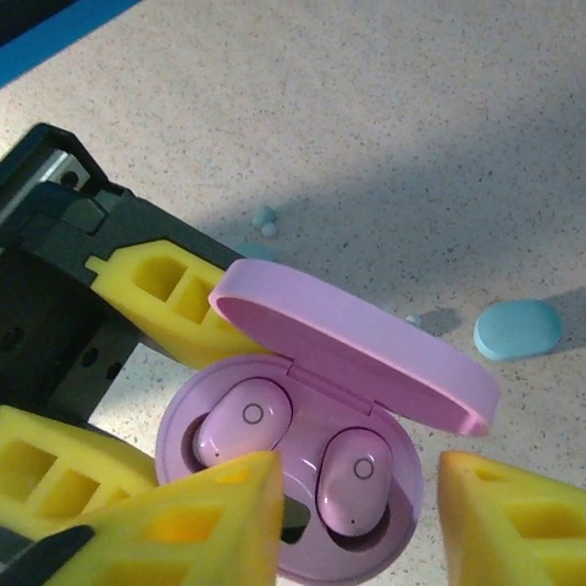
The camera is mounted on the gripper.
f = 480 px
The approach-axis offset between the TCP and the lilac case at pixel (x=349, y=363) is 0.02 m.
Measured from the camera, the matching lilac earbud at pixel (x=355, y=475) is 0.10 m away.
